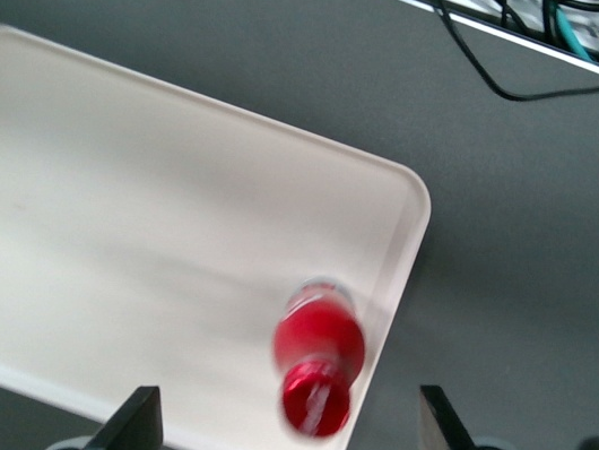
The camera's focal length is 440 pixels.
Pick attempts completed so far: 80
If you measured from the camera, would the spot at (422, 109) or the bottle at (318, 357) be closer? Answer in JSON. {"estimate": "bottle at (318, 357)"}
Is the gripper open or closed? It is open.
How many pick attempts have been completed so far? 80 pick attempts
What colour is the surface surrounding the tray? The surface around the tray is dark grey.
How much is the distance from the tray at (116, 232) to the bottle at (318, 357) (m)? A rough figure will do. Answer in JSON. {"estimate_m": 0.21}
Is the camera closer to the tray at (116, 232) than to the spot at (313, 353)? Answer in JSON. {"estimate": false}
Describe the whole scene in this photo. A blurry red bottle is at the corner of a large off-white tray on a dark grey surface. Two dark gripper fingers show at the bottom edge, and some cables are visible at the top right.
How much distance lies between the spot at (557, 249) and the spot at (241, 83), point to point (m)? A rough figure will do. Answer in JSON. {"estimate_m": 0.28}
